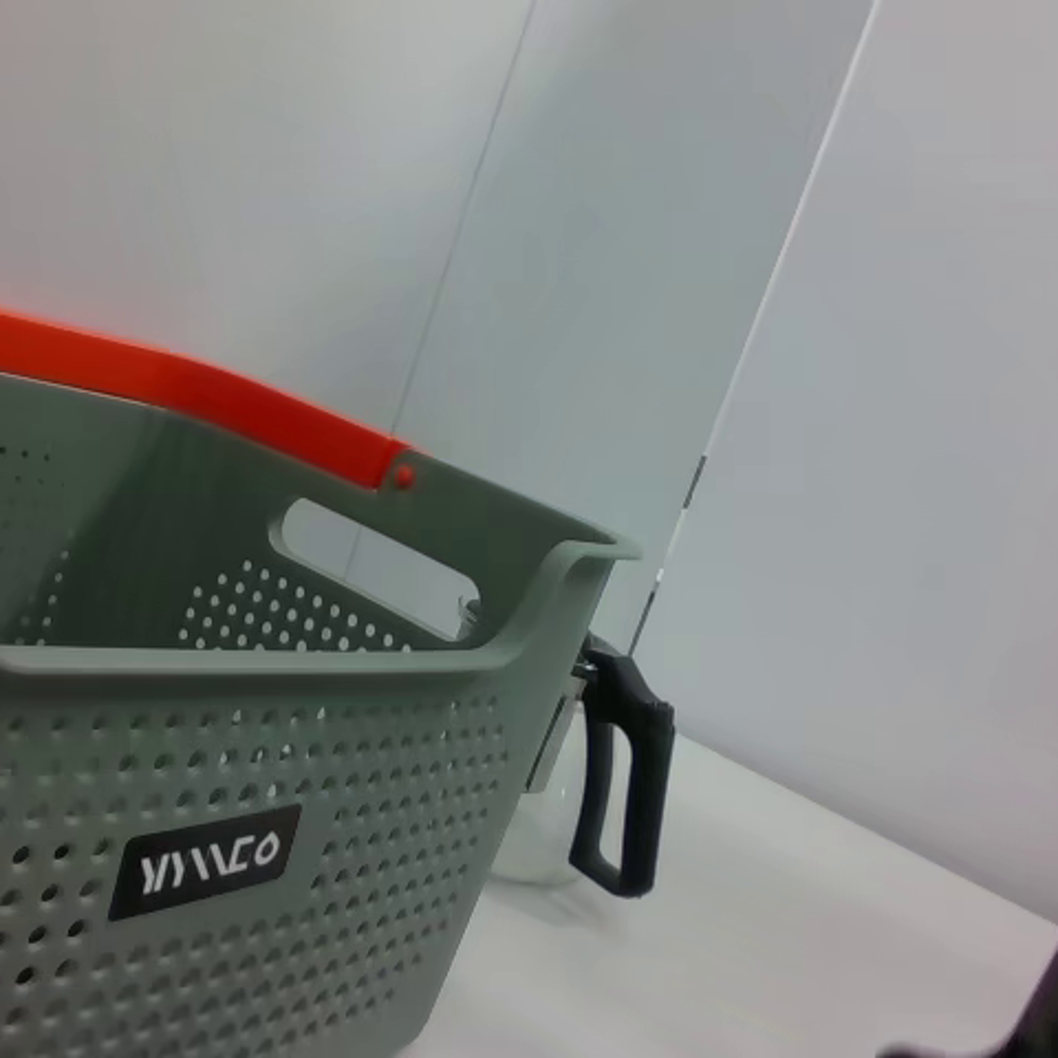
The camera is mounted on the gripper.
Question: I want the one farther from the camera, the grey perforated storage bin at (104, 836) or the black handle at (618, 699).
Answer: black handle

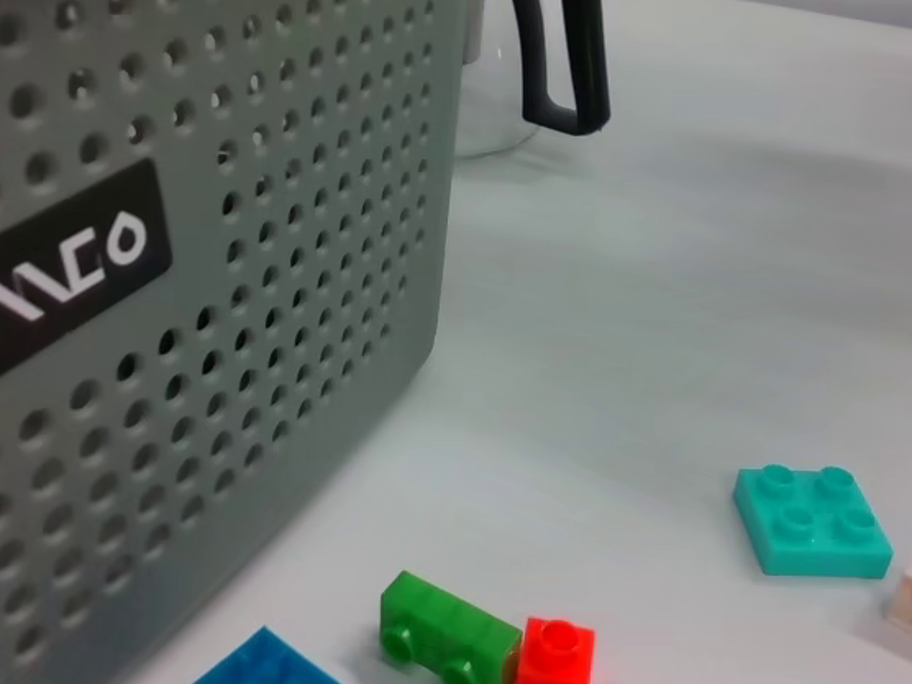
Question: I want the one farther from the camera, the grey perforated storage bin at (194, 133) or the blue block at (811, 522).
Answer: blue block

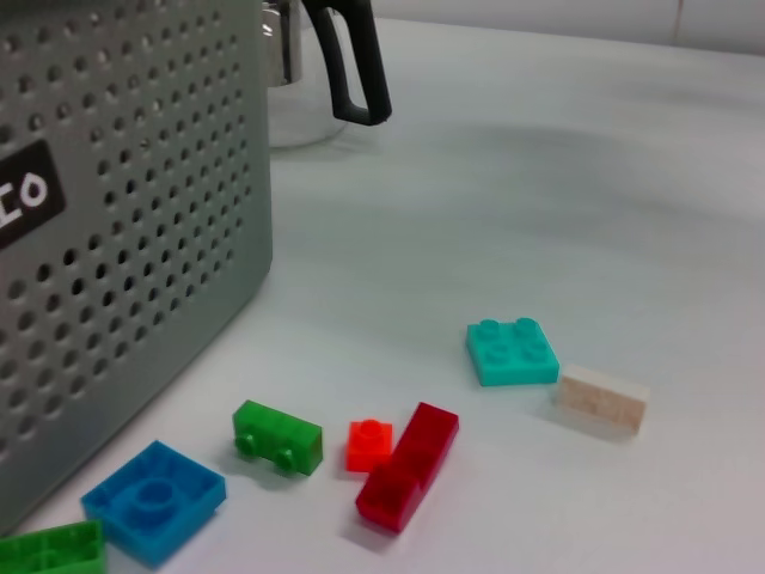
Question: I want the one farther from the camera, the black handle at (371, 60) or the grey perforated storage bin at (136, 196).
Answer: black handle

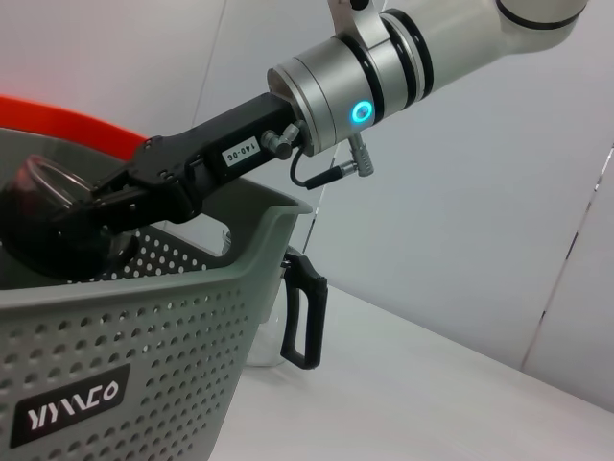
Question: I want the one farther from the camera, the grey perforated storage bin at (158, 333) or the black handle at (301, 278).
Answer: black handle

